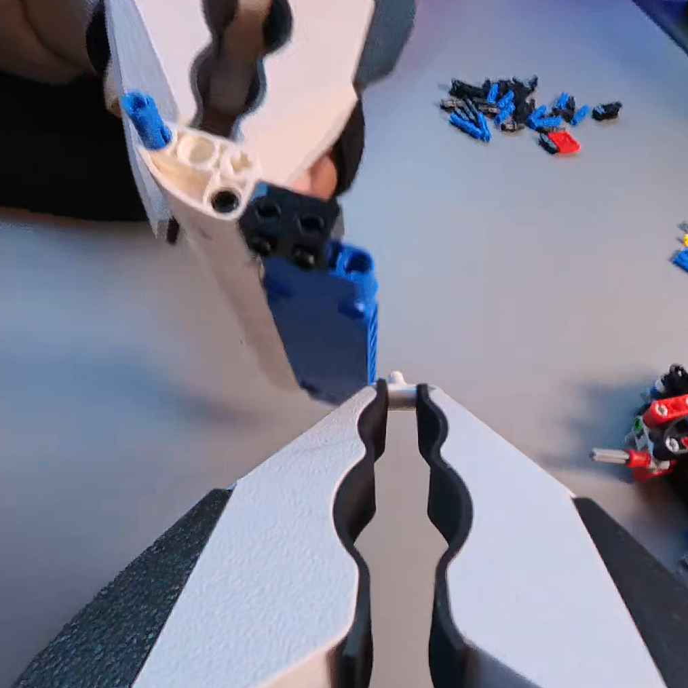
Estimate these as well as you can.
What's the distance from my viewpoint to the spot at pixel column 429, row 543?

Around 188 mm.

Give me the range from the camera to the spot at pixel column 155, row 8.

Around 148 mm.

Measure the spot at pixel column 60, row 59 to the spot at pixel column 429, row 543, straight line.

About 262 mm apart.

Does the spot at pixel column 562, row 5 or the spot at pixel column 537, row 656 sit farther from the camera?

It's the spot at pixel column 562, row 5.

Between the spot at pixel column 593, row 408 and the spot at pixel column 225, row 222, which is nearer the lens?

The spot at pixel column 225, row 222 sits closer.

